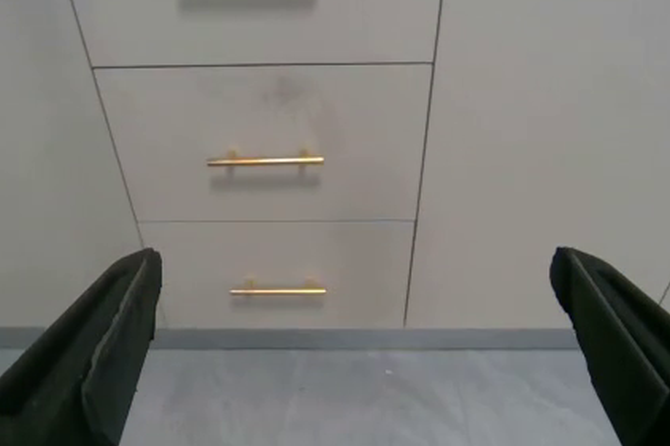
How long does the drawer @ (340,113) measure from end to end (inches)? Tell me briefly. 16.6 inches or so.
